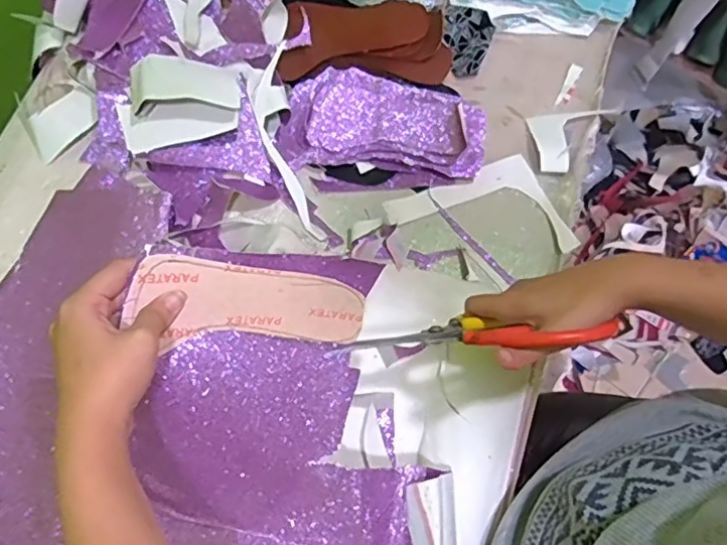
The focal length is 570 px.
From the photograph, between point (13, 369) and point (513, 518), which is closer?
point (513, 518)

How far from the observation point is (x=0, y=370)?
0.503m

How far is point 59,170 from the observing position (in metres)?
0.603

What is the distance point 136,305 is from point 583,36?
0.593 meters

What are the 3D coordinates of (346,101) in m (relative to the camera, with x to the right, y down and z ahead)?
(-0.017, -0.180, 0.620)

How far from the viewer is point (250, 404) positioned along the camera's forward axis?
41.0 cm

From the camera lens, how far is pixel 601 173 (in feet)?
4.530

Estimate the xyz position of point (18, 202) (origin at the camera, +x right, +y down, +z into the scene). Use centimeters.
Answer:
(-34.9, -6.9, 58.8)

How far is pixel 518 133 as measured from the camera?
640mm

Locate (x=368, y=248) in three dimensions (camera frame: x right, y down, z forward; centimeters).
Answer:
(0.5, -2.3, 58.0)

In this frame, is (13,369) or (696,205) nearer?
(13,369)

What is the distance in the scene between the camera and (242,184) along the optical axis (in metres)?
0.602

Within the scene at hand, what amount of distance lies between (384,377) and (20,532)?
1.053ft

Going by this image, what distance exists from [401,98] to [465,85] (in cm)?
8.9

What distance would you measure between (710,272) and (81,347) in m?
0.403

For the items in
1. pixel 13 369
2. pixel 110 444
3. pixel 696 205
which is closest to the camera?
pixel 110 444

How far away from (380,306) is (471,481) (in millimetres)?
184

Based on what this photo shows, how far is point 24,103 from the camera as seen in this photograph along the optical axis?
25.18 inches

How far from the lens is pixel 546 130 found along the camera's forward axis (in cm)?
63.3

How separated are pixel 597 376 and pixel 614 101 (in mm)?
786

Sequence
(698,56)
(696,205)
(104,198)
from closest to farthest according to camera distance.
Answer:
(104,198) → (698,56) → (696,205)

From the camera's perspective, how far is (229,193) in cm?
58.5

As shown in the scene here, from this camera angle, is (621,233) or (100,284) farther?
(621,233)
